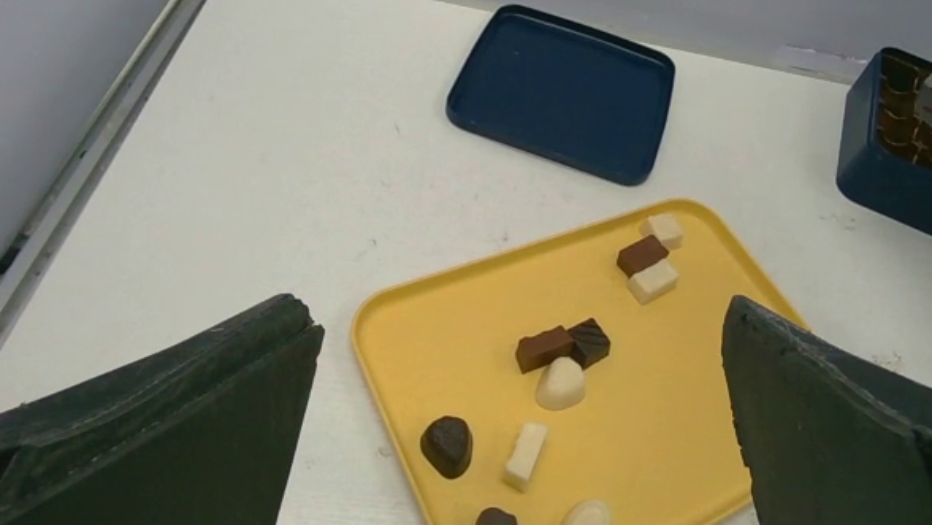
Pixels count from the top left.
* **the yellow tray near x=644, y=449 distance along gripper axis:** 0.086m.
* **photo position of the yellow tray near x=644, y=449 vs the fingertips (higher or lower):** Lower.
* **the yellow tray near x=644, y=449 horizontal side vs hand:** Right.
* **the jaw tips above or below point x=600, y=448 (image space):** Above.
